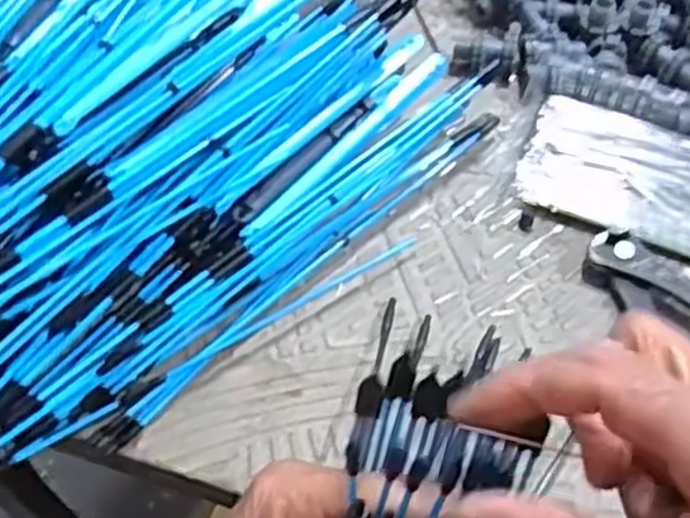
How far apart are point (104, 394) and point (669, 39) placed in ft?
1.202

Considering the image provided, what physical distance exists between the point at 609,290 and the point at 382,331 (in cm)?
11.5

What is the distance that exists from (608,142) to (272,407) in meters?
0.238

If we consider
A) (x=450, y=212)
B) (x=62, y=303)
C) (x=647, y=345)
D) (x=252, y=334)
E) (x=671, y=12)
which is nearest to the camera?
(x=647, y=345)

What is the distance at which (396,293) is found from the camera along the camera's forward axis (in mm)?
413

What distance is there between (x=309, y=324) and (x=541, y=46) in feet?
0.726

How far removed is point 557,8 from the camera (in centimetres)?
50.6

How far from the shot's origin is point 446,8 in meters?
0.537

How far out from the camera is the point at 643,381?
0.625 ft

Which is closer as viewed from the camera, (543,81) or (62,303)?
(62,303)

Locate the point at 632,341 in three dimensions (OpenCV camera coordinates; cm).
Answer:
(7.6, 2.2, 21.8)

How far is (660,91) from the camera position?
46.5 centimetres

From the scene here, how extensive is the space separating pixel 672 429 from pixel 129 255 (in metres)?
0.252

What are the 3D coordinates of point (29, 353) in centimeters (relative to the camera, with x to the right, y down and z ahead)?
(-12.4, 3.8, 35.2)

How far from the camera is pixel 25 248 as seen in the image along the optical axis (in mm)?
341

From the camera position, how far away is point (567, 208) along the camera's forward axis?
436 millimetres

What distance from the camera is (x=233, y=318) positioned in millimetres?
398

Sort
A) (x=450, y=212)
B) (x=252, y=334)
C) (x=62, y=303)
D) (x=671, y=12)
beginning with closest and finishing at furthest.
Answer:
(x=62, y=303), (x=252, y=334), (x=450, y=212), (x=671, y=12)

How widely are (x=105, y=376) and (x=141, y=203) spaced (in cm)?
7.4

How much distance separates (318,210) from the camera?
1.380 ft

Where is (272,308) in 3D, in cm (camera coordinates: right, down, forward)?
(-3.4, 2.3, 40.5)

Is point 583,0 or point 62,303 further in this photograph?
point 583,0
